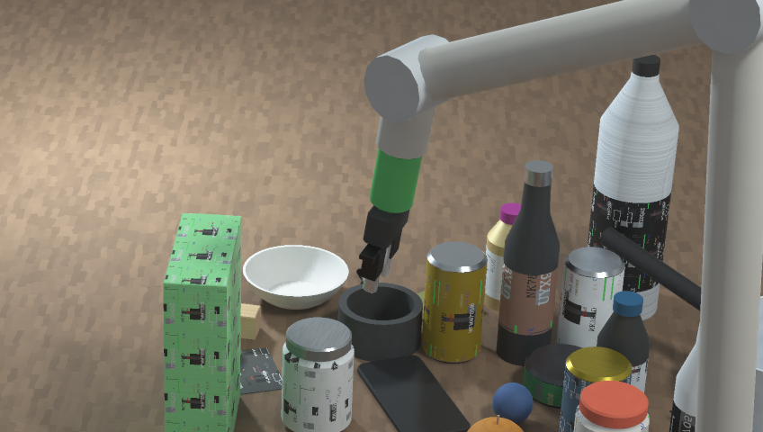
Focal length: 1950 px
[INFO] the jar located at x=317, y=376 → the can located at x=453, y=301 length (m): 0.2
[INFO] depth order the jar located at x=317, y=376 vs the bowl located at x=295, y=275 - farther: bowl
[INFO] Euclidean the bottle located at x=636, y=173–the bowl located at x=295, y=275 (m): 0.4
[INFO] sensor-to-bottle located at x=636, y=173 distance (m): 2.2
